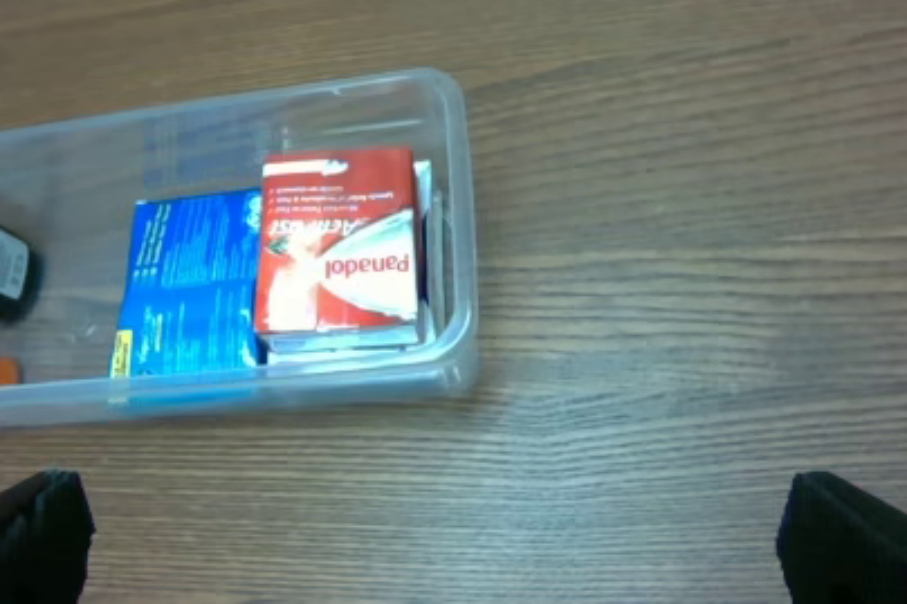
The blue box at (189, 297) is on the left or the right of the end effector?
left

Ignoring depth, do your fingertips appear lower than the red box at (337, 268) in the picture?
yes

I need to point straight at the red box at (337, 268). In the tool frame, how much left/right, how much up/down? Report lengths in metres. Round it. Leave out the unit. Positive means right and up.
-0.04, -0.07

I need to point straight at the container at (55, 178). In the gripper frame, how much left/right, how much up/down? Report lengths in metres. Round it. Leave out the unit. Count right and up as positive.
-0.20, -0.06

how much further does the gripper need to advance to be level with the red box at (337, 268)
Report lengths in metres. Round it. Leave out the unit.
0.21

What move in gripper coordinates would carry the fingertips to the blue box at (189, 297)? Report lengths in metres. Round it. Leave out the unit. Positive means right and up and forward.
-0.12, -0.10, 0.25

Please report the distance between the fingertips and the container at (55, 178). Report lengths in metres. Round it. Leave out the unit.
0.36

